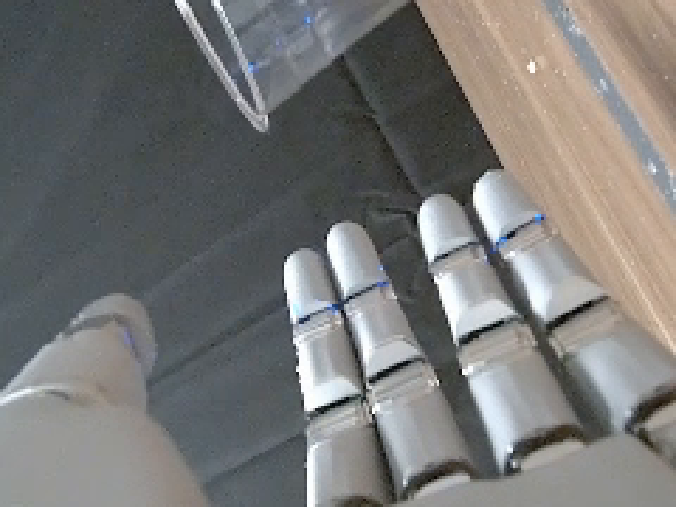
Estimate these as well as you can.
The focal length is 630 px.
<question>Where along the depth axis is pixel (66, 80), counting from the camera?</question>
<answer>about 76 cm</answer>
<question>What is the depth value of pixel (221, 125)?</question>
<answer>about 66 cm</answer>
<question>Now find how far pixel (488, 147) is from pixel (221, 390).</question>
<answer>about 31 cm</answer>
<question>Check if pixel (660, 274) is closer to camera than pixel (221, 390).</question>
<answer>yes</answer>
